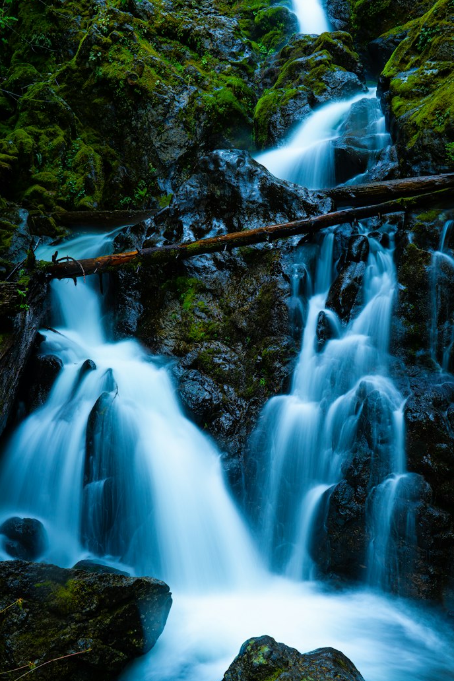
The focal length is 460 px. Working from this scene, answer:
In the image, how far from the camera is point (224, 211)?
27.9 ft

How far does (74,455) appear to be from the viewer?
596cm

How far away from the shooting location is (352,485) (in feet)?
17.6

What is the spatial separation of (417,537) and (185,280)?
5.28m

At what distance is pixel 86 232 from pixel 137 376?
5.12m

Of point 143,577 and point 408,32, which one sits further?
point 408,32

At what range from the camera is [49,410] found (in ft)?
21.2

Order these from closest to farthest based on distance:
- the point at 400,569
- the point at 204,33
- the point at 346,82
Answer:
1. the point at 400,569
2. the point at 346,82
3. the point at 204,33

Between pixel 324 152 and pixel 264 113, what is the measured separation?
3.31 meters

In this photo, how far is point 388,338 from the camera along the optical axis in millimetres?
6484

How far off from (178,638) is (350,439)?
9.73ft

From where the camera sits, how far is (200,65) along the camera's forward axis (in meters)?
14.4

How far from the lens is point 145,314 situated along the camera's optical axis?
322 inches

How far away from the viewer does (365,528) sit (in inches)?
201

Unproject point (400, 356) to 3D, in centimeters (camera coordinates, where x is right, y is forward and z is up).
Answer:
(228, 627, -24)

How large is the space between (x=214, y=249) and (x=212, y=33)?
38.7 feet

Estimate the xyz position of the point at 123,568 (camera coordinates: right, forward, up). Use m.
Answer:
(-1.22, 5.23, -2.70)

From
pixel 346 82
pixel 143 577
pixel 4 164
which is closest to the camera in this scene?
pixel 143 577

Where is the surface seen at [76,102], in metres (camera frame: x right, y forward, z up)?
(-4.05, 12.72, 6.29)

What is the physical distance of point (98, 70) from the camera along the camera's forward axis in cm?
1264

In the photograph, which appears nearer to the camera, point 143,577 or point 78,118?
point 143,577

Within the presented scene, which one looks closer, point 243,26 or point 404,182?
point 404,182

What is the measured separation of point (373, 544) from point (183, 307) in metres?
4.67
